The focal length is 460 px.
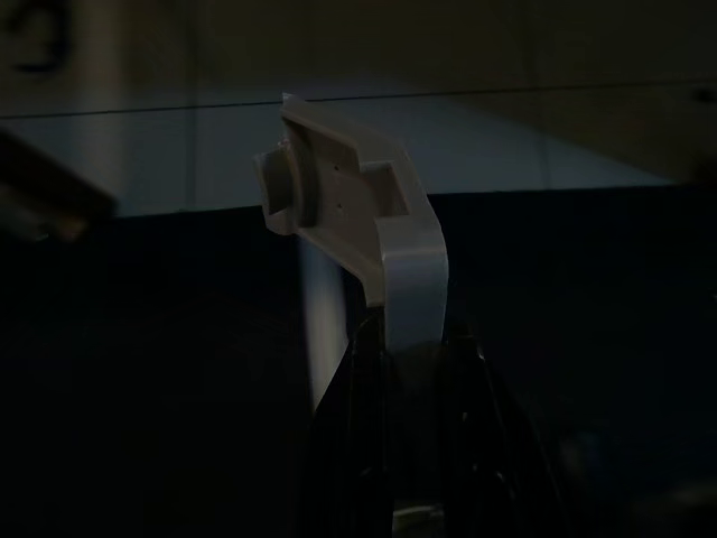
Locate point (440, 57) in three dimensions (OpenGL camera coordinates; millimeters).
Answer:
(142, 379, -826)

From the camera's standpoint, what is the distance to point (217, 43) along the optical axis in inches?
32.67

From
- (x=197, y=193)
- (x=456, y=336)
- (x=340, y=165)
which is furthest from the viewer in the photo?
(x=197, y=193)

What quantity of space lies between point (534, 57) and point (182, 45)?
638 mm

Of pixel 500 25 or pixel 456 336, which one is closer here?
pixel 456 336

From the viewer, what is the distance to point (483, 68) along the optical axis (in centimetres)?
82.2

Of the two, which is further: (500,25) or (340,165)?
(500,25)

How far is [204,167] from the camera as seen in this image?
2.570 feet

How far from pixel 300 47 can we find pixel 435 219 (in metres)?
0.844

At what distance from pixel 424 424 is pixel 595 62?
93.1 cm

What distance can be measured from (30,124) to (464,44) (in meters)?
0.785

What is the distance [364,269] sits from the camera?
11.9 cm

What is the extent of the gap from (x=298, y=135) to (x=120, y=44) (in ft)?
2.905

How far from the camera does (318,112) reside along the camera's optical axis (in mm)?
134

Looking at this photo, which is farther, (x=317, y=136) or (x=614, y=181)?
(x=614, y=181)

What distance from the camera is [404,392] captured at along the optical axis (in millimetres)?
93

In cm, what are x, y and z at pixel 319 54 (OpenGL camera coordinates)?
(-7.6, 38.5, -82.6)

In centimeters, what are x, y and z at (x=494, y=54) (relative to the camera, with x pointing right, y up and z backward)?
(23.9, 38.6, -82.7)

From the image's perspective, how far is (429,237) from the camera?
84 mm

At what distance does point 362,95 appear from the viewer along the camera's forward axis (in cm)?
81.0

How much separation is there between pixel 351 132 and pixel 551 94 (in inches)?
32.41

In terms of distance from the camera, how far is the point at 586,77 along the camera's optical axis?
821 mm

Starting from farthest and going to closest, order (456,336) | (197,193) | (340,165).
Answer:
(197,193)
(340,165)
(456,336)
